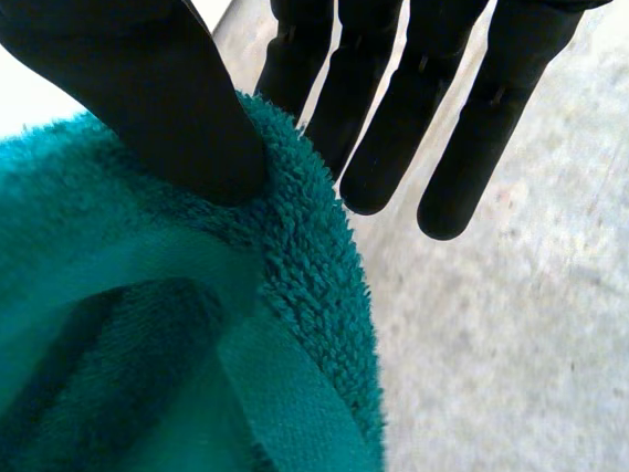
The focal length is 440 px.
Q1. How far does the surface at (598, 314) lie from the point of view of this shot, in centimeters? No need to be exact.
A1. 60 centimeters

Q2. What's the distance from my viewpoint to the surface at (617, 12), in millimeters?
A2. 671 millimeters

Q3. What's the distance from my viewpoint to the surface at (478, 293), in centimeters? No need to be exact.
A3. 66 centimeters

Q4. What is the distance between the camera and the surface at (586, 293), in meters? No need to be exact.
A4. 0.61 meters

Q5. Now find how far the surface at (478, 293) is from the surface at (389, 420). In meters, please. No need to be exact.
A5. 0.24 meters

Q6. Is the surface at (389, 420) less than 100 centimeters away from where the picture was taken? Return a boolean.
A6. true

